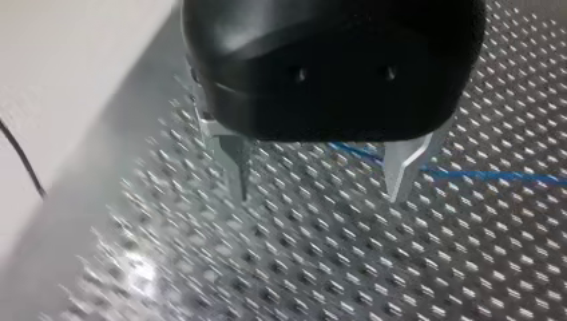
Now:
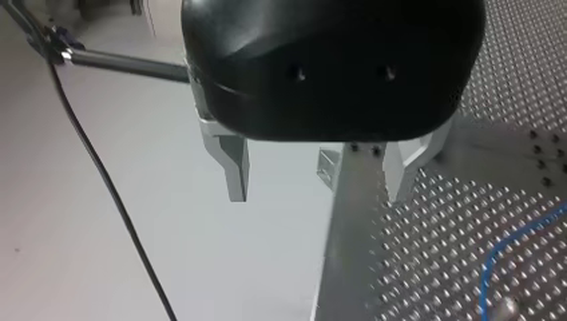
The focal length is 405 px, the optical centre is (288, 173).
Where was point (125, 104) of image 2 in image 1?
out of view
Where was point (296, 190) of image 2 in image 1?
hidden
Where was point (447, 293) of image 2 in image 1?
hidden
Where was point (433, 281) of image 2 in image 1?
hidden
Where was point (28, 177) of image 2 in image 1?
out of view
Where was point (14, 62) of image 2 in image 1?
out of view
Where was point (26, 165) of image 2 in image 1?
out of view
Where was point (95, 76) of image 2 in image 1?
out of view
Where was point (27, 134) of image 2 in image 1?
out of view
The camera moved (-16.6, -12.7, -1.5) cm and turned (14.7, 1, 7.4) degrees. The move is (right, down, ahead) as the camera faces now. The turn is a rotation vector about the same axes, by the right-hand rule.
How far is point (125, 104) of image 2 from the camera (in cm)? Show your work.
In image 1: out of view, so can't triangulate
Depth by eye ≈ 172.1 cm
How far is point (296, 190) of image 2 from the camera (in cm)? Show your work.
In image 1: hidden, so can't triangulate
Depth by eye ≈ 143.6 cm
